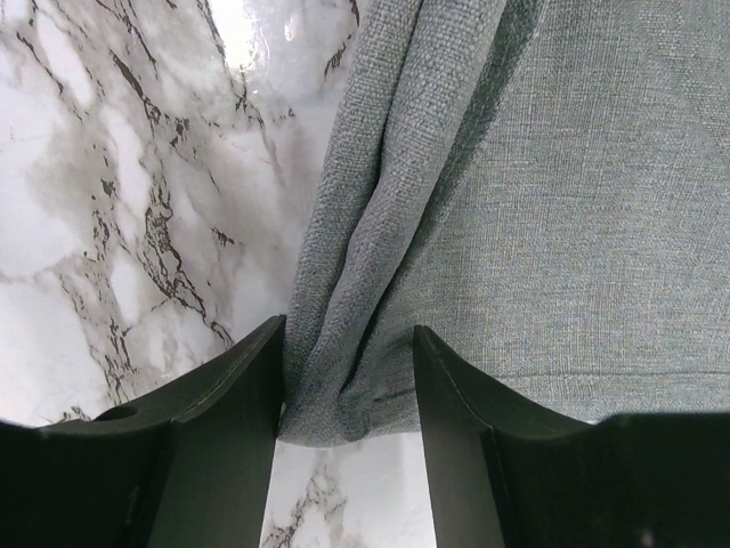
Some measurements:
Relative to the camera, the spot at x=281, y=42 sits at a depth of 12.9cm.
Relative to the camera, the napkin at x=513, y=206 sits at a depth of 14.7cm.
Relative to the camera, the spot at x=358, y=48 sits at a depth of 10.8cm.
Relative to the camera, the spot at x=599, y=329 sits at a depth of 16.4cm.
Relative to the camera, the spot at x=453, y=50 sits at a depth of 10.2cm.
Relative to the camera, the spot at x=580, y=470 sits at a depth of 4.0cm.
The image puts the spot at x=179, y=107 at a depth of 13.0cm.
Measured from the camera, the spot at x=440, y=524 is 9.5cm away.
